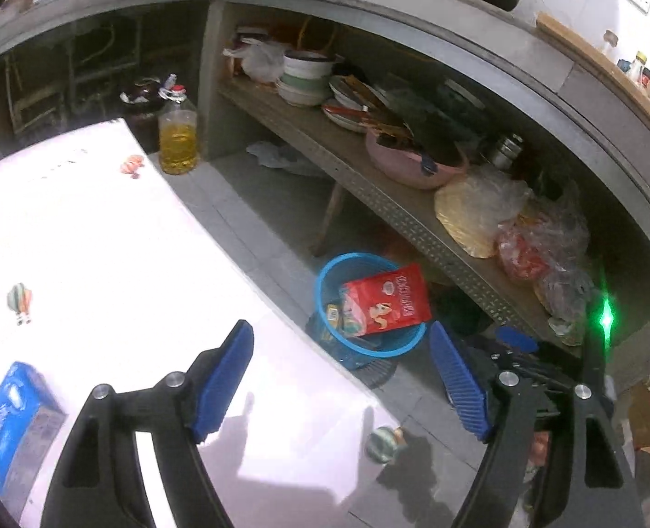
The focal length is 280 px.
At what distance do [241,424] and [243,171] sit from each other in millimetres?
1068

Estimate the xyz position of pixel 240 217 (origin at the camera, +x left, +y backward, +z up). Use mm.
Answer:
(289, -930, 157)

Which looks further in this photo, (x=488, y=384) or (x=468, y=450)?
(x=468, y=450)

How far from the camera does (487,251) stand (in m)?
0.52

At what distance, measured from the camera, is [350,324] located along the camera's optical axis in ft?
2.17

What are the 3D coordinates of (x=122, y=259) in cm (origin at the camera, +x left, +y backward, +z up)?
(18.7, -21.2, 0.2)

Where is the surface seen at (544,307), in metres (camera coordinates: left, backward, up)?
(-0.478, -0.479, -0.101)

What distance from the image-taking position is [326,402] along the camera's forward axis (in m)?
0.19

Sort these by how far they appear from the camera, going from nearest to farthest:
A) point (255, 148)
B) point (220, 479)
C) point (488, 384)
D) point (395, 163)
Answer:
1. point (488, 384)
2. point (220, 479)
3. point (395, 163)
4. point (255, 148)

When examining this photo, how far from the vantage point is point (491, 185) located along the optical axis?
1.642 ft

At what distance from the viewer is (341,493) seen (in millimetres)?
147

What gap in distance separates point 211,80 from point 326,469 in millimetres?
1091

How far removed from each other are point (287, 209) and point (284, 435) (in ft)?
2.96

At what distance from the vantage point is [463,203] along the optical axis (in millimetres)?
527

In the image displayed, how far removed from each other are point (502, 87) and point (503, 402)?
0.41m

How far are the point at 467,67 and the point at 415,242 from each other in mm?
362

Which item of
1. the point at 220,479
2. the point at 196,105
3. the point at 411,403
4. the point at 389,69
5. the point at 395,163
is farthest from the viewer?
the point at 196,105

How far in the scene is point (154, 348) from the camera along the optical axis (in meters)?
0.18

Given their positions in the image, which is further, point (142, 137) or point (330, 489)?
point (142, 137)

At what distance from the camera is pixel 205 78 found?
810 mm

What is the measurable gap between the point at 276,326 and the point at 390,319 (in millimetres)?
445

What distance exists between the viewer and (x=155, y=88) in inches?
32.60

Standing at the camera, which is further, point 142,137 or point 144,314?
point 142,137
